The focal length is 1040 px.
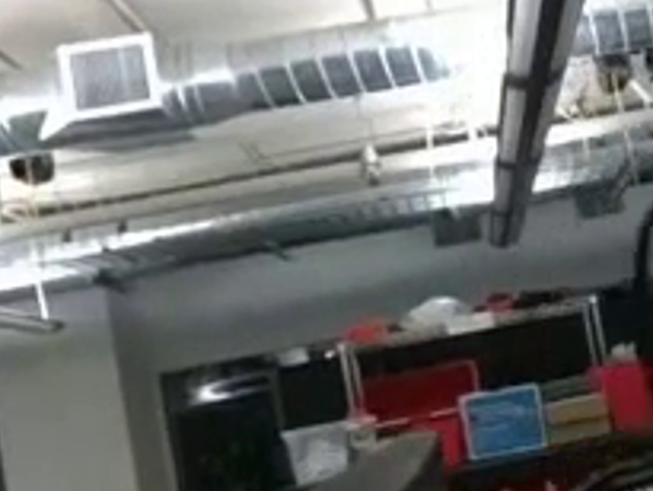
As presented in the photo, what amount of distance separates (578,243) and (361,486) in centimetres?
543.7

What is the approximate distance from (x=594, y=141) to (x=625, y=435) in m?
3.056

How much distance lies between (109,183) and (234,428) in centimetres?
137.1

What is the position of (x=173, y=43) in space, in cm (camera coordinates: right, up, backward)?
(-56.6, 79.5, -437.3)

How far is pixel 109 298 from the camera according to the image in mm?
5900

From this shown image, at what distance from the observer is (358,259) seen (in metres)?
5.629

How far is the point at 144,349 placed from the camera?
5.740m

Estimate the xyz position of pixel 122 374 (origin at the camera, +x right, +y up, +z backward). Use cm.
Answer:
(-101.4, -67.9, -574.4)

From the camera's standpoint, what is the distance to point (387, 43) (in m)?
4.188

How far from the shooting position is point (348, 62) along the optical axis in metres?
4.271

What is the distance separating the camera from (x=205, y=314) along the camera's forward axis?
5.723m

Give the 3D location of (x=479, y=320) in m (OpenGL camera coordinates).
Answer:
(0.689, -0.334, -4.599)

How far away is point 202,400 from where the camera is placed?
558.9cm

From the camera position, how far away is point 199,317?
572.5cm

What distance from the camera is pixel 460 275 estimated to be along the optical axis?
215.90 inches
